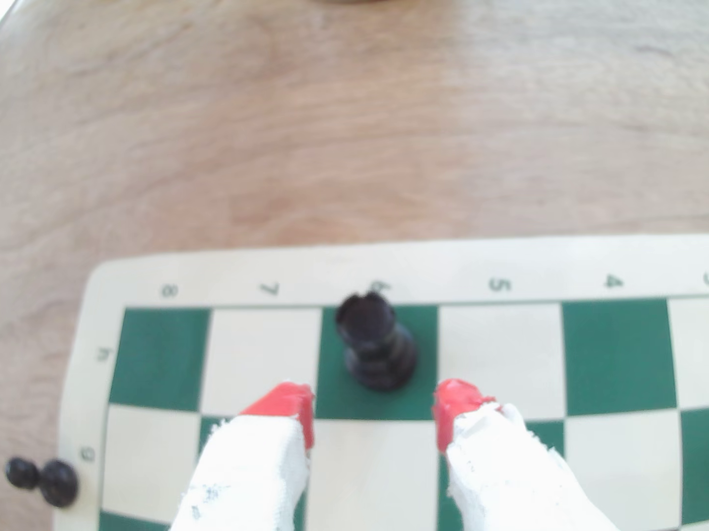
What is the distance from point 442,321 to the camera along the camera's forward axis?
0.624 ft

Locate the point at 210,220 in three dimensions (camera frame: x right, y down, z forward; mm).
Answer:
(-55, -17, 225)

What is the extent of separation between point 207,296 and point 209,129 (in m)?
0.079

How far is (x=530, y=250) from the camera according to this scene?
196mm

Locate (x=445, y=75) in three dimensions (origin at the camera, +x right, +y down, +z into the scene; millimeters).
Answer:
(37, -79, 238)

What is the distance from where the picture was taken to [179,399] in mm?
194

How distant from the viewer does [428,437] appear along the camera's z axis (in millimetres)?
174

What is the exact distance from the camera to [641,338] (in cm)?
17.5

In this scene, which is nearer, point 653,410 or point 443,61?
point 653,410

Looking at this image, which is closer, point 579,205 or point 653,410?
point 653,410

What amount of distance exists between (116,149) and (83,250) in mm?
53

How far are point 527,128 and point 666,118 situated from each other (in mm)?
62

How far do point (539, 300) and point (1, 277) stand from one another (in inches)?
9.02

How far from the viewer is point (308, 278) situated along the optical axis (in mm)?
206

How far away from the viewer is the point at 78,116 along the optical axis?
0.273 metres

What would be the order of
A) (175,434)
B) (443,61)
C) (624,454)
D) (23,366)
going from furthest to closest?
1. (443,61)
2. (23,366)
3. (175,434)
4. (624,454)

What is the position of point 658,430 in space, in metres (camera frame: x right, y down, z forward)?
(0.093, 0.051, 0.160)

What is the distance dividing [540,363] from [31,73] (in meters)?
0.328

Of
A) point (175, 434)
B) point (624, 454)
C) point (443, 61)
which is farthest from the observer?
point (443, 61)

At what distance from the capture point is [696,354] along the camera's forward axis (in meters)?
0.168

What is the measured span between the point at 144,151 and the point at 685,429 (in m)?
0.239

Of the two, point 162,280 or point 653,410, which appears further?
point 162,280

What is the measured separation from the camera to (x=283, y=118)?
24.3cm
